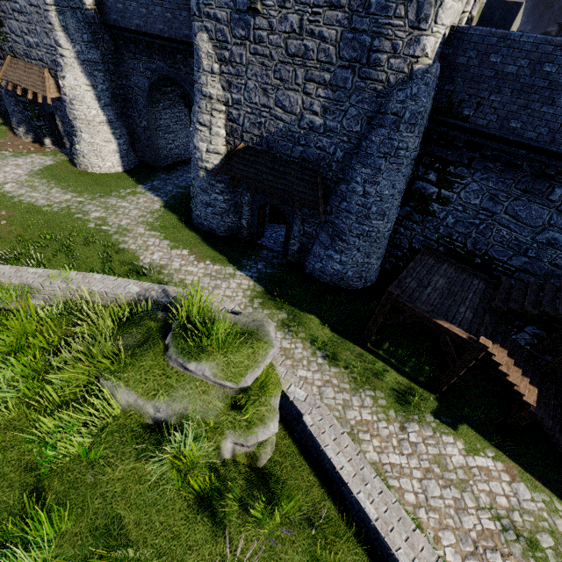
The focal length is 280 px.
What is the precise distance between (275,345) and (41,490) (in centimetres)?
376

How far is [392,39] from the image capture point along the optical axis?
8.90 metres

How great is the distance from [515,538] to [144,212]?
21272 millimetres

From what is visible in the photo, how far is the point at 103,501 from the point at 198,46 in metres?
15.4

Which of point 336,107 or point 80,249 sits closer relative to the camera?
point 336,107

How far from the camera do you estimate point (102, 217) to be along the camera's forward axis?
55.3ft

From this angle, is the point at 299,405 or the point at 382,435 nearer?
the point at 299,405

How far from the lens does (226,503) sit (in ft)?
12.9

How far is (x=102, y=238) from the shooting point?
1544cm

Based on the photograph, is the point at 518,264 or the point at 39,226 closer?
the point at 518,264

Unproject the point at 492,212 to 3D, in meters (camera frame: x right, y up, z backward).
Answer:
(8.40, 2.74, -11.18)

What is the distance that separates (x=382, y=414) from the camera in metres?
9.79

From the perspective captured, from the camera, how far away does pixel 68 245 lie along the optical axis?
578 inches

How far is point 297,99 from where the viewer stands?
446 inches

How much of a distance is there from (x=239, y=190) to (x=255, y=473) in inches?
541

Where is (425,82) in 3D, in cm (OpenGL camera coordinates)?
(474, 653, -922)

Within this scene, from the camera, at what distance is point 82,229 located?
1578cm

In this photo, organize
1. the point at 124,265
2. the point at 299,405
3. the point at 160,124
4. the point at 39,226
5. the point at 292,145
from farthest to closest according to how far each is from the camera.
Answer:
the point at 160,124 > the point at 39,226 > the point at 124,265 > the point at 292,145 > the point at 299,405

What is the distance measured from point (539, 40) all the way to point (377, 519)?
1273 centimetres

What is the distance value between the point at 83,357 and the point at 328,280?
1122 cm

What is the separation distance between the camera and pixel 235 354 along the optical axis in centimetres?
468

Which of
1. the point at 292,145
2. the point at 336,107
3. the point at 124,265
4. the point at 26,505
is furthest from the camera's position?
the point at 124,265

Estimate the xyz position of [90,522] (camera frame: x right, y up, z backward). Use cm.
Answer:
(-245, -310, -360)
